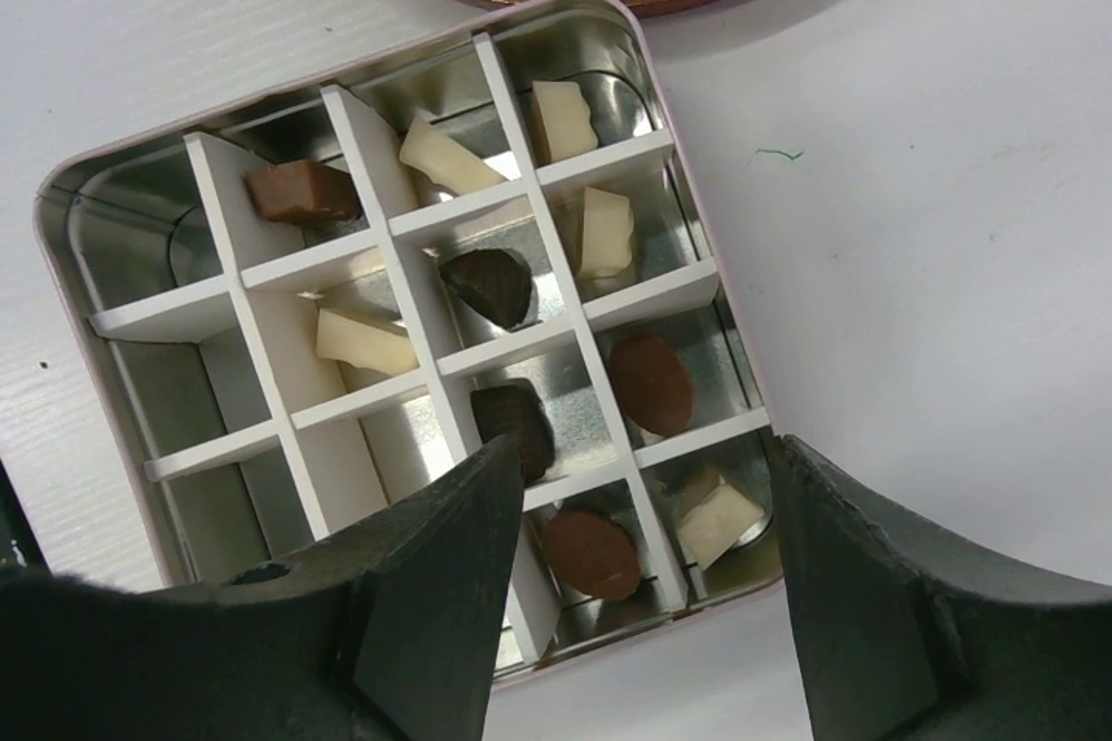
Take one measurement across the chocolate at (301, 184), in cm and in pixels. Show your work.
Physical span ≈ 1.8 cm
Opposite edges: (300, 161), (305, 223)
Span in pixels = √((305 − 300)² + (223 − 161)²) = 62 px
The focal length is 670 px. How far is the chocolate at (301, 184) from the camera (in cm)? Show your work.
Depth = focal length × physical span ÷ span in pixels = 670 × 1.8 ÷ 62 = 19.5 cm
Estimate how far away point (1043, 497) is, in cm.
24.3
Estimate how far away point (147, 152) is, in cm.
19.1
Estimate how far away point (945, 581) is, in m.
0.069
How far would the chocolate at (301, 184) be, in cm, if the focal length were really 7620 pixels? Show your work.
Depth = focal length × physical span ÷ span in pixels = 7620 × 1.8 ÷ 62 = 221.2 cm
